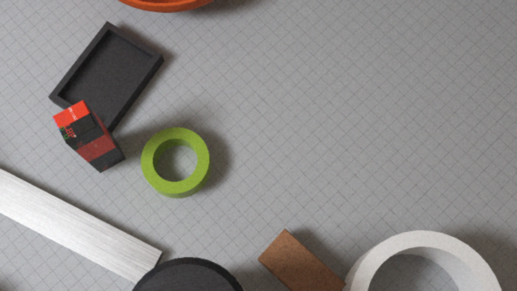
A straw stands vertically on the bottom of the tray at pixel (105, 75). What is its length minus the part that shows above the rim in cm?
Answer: 0.8
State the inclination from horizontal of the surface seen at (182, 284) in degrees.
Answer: 0
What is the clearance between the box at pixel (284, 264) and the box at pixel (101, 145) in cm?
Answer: 12.3
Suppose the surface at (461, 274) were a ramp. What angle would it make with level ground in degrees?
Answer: 90
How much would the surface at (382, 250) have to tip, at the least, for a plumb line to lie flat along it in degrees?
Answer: 90
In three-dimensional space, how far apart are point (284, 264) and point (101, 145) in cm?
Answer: 14.6
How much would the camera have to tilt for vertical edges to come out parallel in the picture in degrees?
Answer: 74
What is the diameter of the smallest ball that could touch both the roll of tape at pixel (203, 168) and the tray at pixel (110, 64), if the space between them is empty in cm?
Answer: 3.3
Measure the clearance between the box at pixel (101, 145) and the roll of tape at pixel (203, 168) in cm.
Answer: 1.5
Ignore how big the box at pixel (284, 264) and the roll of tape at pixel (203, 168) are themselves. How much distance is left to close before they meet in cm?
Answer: 6.6
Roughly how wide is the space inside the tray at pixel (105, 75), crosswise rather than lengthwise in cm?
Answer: 4.2
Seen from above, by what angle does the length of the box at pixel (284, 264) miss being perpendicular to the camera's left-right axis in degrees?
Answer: 46
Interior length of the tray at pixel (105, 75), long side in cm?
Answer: 6.4
